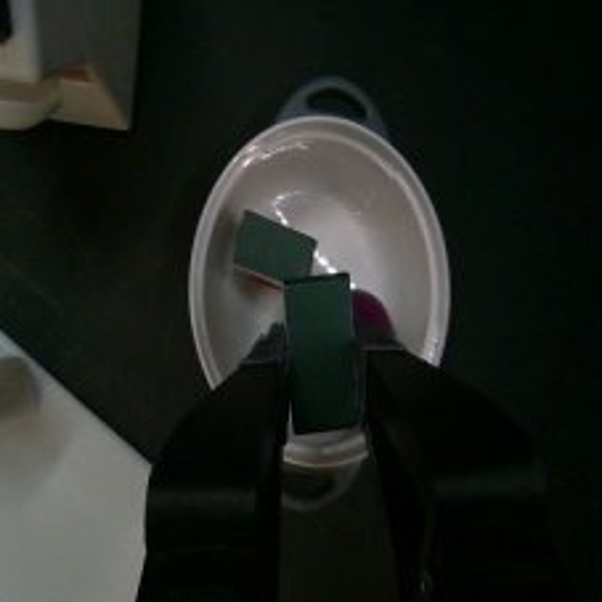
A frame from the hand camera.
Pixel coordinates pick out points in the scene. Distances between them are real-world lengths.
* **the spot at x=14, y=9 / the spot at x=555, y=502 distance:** 301mm
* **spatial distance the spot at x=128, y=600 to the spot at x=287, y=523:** 86mm
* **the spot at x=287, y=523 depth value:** 225mm
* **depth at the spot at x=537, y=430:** 241mm
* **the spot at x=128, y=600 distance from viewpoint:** 214mm
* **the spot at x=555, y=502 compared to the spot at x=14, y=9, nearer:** The spot at x=14, y=9
